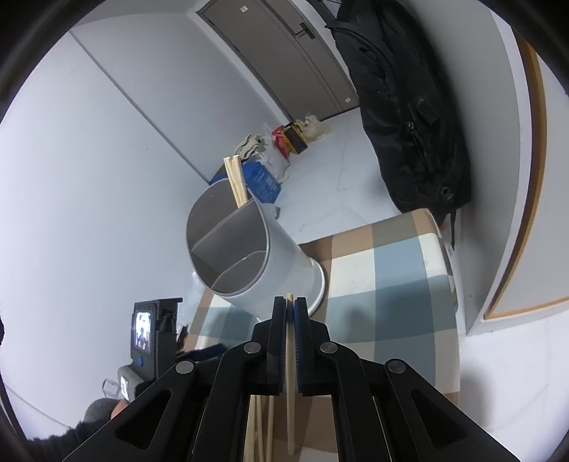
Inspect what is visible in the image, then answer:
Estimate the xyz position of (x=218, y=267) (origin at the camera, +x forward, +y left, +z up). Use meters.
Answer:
(0.254, 0.087, -0.025)

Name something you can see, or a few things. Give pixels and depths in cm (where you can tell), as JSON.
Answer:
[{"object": "checked tabletop", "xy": [391, 284], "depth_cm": 23.0}, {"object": "black backpack", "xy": [408, 106], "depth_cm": 20.4}, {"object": "white divided utensil holder", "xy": [248, 256]}, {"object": "single wooden chopstick", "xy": [290, 391]}]

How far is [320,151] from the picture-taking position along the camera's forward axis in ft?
5.24

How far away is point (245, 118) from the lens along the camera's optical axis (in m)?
1.76

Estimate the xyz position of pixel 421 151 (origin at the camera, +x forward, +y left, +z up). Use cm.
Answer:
(24.9, -18.5, 13.6)

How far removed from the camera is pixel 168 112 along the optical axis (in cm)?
110.2

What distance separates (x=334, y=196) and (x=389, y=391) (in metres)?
1.14

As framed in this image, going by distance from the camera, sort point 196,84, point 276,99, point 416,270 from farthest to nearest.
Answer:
point 276,99 > point 196,84 > point 416,270

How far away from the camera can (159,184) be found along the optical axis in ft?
3.45

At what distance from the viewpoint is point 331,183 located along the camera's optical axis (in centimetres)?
123.1

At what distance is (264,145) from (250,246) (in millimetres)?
1379

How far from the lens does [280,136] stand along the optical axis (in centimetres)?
168.7

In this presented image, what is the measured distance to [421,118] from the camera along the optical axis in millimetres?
212

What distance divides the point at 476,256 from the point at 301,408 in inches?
17.17

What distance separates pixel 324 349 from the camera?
76 mm

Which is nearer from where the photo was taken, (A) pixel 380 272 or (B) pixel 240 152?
(A) pixel 380 272

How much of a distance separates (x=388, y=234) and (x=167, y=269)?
1.11 meters

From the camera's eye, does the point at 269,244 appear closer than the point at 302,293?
Yes
